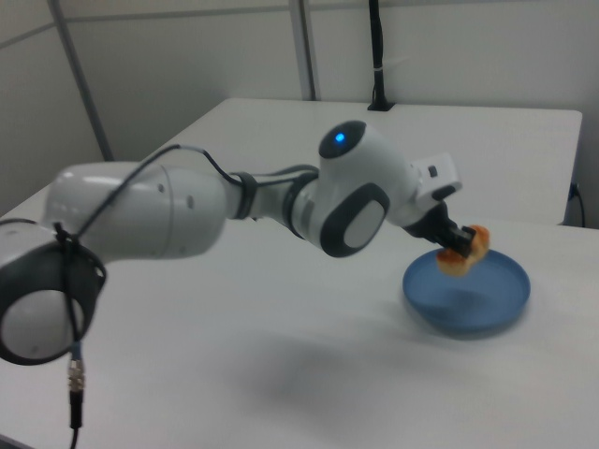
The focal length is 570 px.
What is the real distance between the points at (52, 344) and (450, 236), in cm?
58.5
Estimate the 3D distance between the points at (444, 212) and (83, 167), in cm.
51.5
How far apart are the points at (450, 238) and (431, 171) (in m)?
0.134
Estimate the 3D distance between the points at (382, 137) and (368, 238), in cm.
13.5
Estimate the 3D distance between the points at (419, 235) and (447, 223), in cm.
4.6
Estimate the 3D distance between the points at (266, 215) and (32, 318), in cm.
38.7
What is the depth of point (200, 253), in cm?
64.3
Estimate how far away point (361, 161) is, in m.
0.722
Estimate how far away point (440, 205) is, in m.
0.844
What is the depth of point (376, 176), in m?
0.740
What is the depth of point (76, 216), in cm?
55.4
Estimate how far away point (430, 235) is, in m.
0.857
